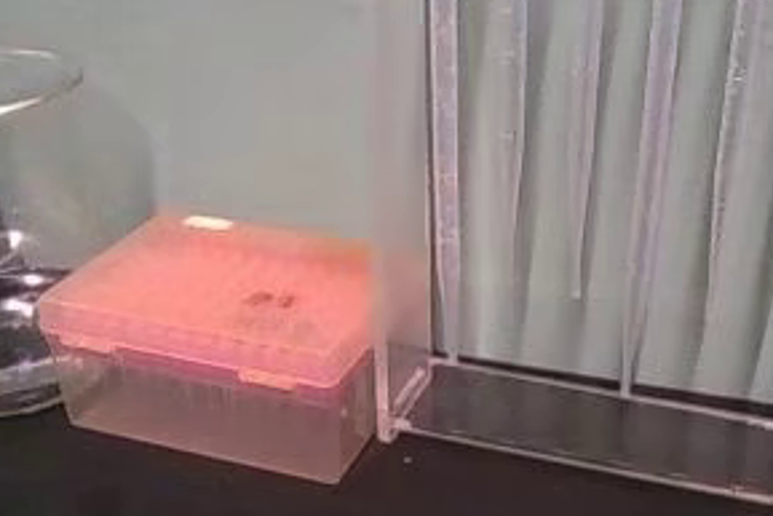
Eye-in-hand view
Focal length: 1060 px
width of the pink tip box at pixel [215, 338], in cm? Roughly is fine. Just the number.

12

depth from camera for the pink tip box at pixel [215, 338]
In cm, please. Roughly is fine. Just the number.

35

